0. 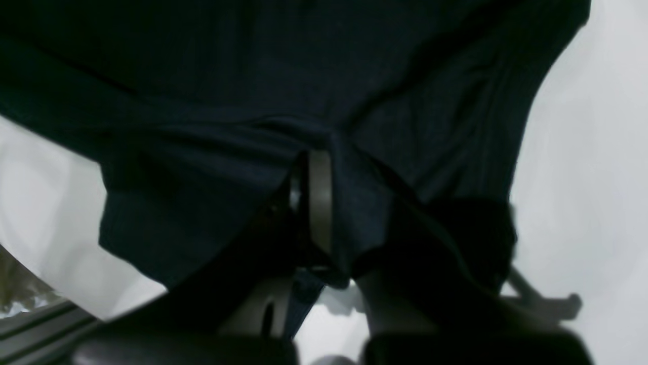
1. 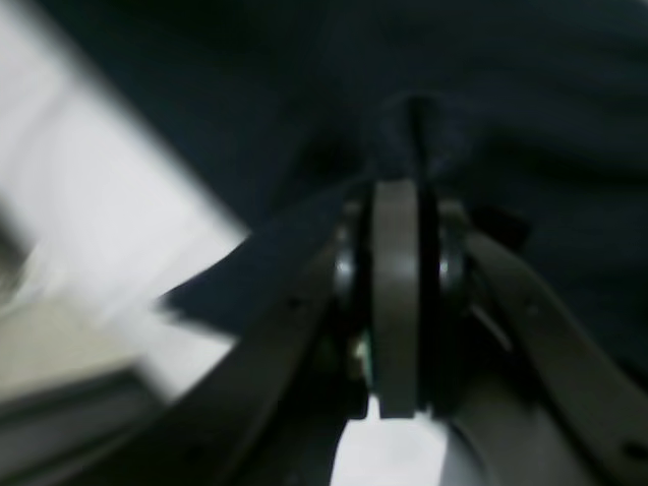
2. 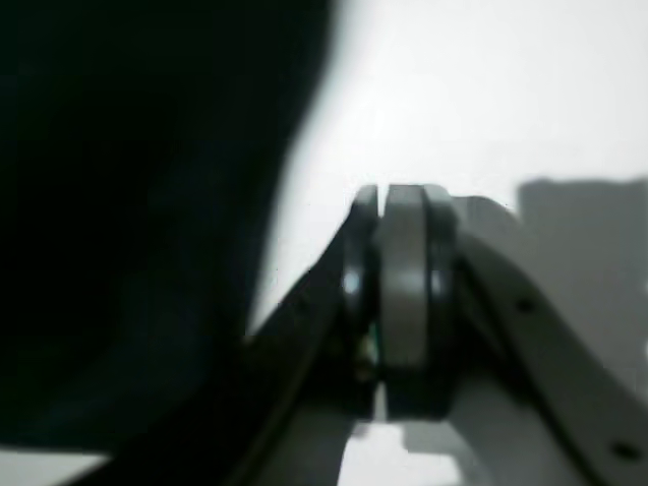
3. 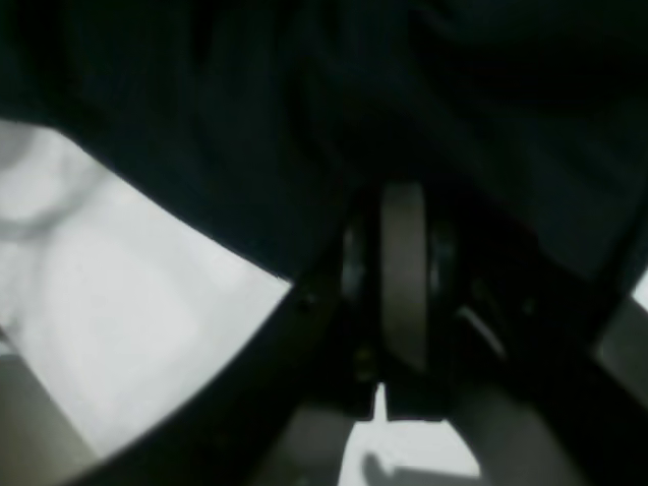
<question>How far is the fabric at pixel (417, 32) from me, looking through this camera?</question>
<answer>16.6 cm</answer>
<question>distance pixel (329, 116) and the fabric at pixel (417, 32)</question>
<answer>3.9 cm</answer>
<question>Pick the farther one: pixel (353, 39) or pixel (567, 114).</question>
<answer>pixel (353, 39)</answer>
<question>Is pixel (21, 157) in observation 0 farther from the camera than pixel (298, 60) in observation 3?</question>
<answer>yes</answer>
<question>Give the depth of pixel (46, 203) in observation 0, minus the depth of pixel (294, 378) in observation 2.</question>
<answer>18.9 cm</answer>
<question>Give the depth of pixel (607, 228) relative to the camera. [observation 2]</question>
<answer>15.1 cm</answer>
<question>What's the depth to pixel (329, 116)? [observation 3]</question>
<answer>18.6 cm</answer>
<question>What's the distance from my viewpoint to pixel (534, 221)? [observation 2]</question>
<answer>15.7 cm</answer>
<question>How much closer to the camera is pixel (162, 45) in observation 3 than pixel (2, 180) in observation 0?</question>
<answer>4.6 cm</answer>
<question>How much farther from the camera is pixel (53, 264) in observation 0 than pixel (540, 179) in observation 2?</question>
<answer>10.9 cm</answer>
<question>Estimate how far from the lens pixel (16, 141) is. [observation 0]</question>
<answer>26.1 cm</answer>
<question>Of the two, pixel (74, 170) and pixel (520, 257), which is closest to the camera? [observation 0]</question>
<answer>pixel (520, 257)</answer>
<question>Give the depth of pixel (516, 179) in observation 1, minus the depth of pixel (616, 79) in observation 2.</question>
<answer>5.8 cm</answer>
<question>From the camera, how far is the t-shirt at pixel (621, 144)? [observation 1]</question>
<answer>19.7 cm</answer>
